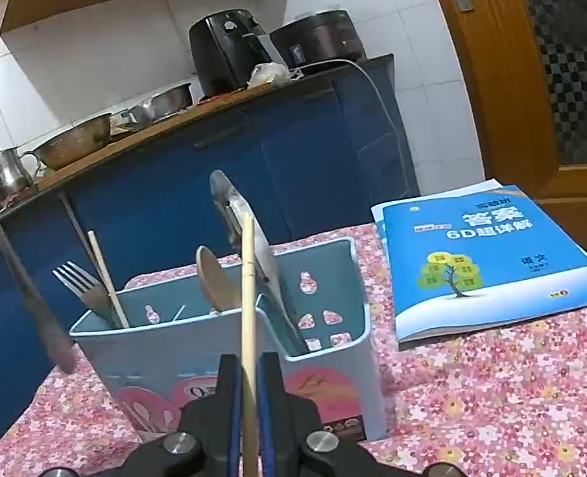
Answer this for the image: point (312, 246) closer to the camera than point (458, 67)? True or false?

True

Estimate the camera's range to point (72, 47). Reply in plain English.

Somewhere near 1.027 meters.

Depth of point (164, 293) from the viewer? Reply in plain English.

Approximately 0.274 meters.

